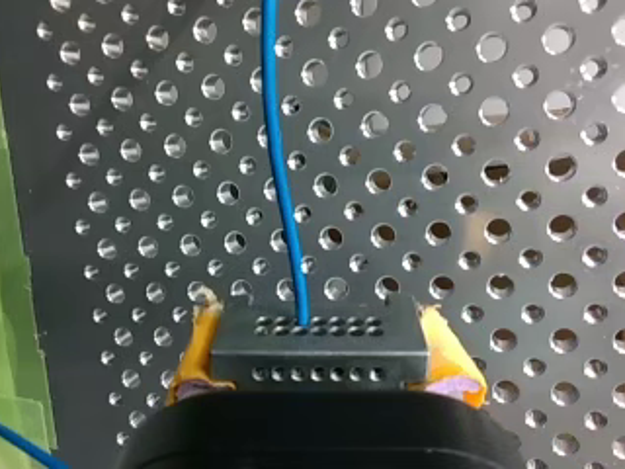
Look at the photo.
how far away is point (147, 276) from the camera in this shot
Measure in centimeters. Answer in JSON.
=> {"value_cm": 25.0}
Report the point-to-point distance between the black connector located at (323, 339) and point (364, 71). Measure in centimeters. Answer in JSON.
=> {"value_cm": 11.9}
How far away from the viewer does the black connector located at (323, 339) sit in centimeters? Answer in JSON.
=> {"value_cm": 11.9}
